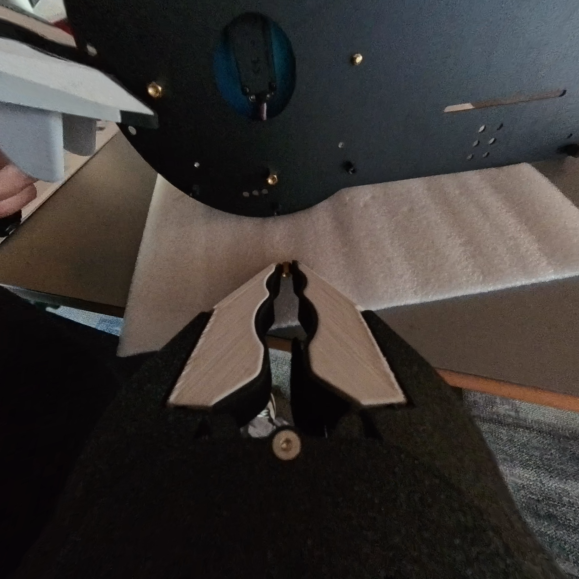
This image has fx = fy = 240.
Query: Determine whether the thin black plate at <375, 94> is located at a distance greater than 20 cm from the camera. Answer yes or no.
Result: No
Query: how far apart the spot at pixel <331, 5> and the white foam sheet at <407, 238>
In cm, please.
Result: 11.6 cm
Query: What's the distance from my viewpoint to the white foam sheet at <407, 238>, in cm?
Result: 14.9 cm
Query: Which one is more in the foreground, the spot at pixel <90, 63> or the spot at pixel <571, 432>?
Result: The spot at pixel <90, 63>
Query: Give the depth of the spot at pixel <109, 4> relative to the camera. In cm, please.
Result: 10.1 cm
